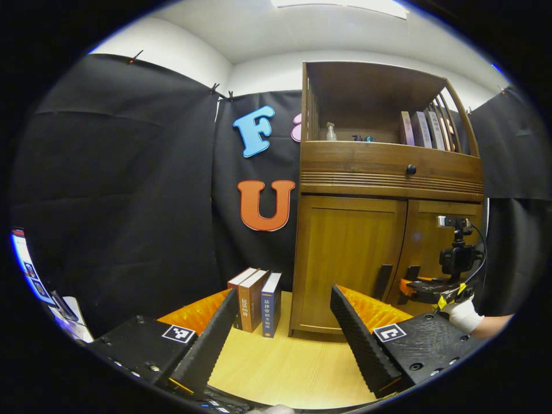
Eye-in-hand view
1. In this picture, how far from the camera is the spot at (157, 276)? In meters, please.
Approximately 0.643 meters.
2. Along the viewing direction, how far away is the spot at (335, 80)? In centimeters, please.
Approximately 50.6 centimeters.
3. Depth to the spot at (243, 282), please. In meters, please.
Approximately 0.522 meters.
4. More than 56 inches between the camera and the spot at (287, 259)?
Nope.
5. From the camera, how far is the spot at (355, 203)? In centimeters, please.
Approximately 39.3 centimeters.
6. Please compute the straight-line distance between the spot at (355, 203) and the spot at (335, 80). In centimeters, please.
Approximately 54.6 centimeters.
